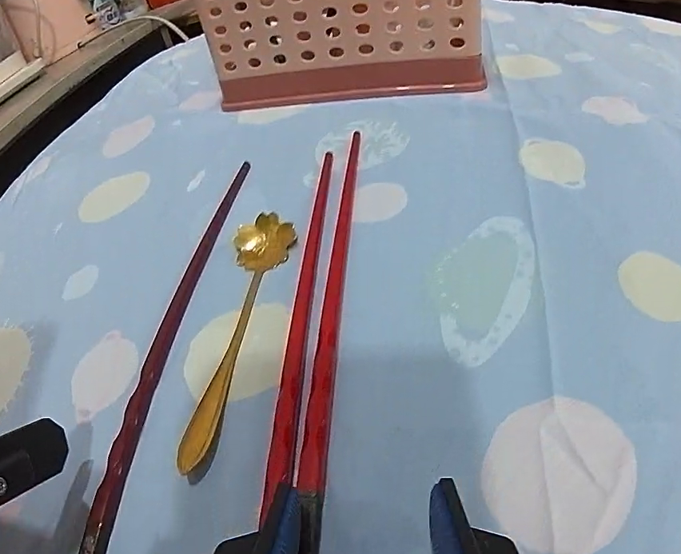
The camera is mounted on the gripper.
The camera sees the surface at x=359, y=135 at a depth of 0.270 m.
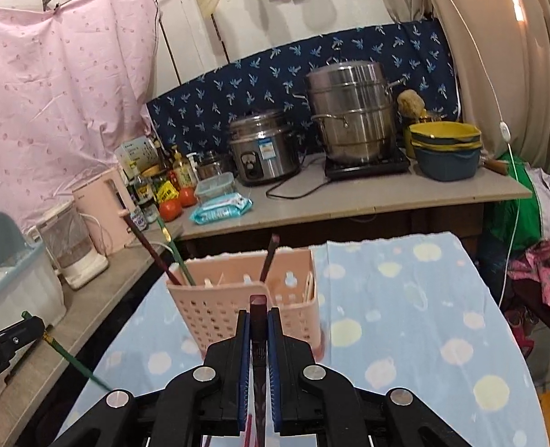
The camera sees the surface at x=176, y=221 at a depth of 0.955 m.
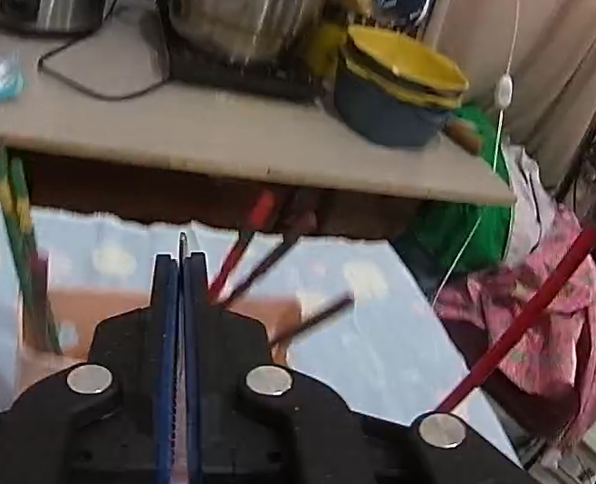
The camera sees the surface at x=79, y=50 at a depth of 0.843 m.
